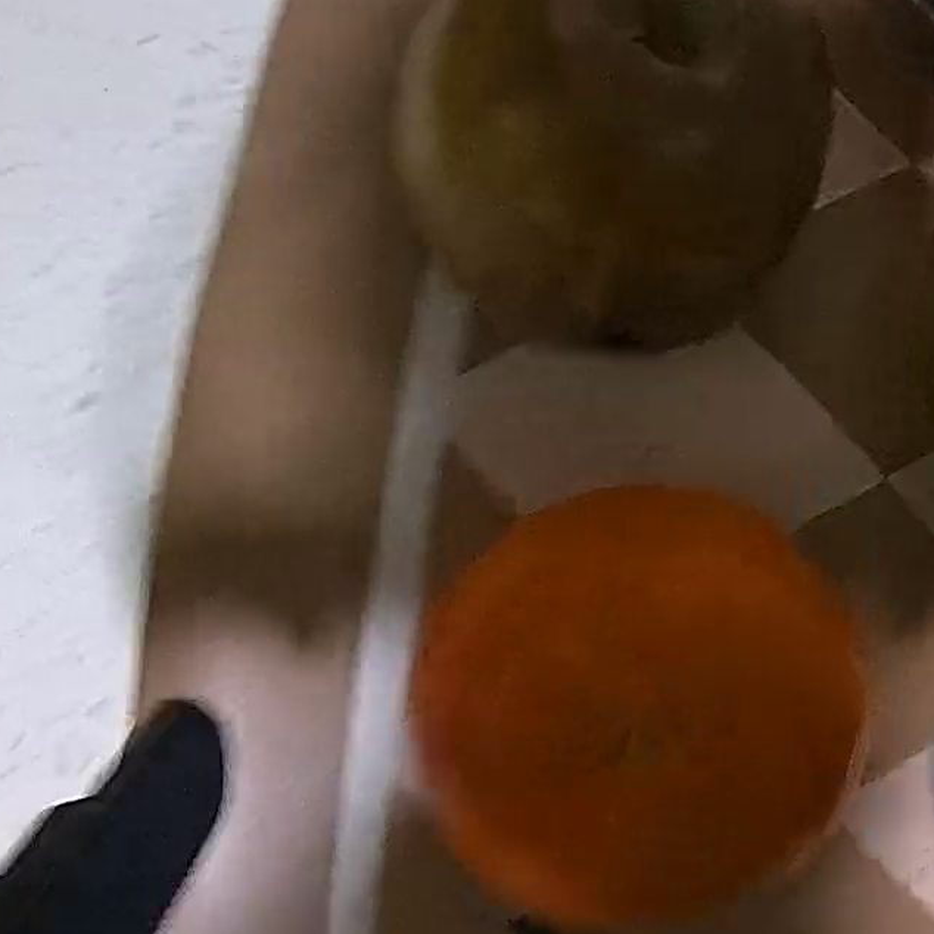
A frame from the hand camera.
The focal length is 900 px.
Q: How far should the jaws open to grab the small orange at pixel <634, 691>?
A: Just about 5.8 cm.
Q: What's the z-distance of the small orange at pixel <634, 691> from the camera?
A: The camera is 10.1 cm from the small orange at pixel <634, 691>.
